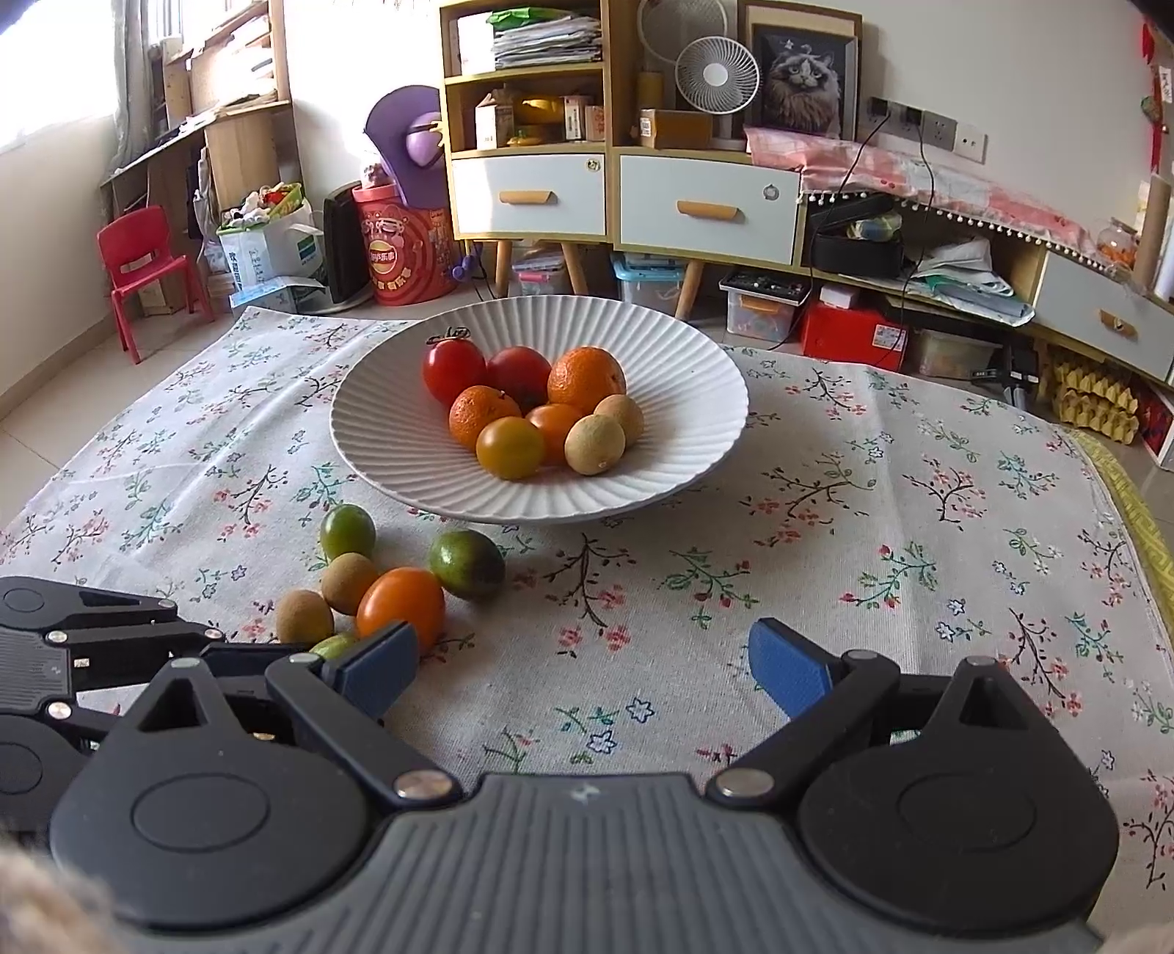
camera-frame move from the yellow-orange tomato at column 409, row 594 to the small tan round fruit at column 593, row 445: 67 mm to the right, 57 mm up and 44 mm forward
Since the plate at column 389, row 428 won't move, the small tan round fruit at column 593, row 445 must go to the left in the image to meet it.
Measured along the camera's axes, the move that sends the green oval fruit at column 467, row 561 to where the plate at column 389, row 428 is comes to 53 mm to the left, 58 mm up and 58 mm forward.
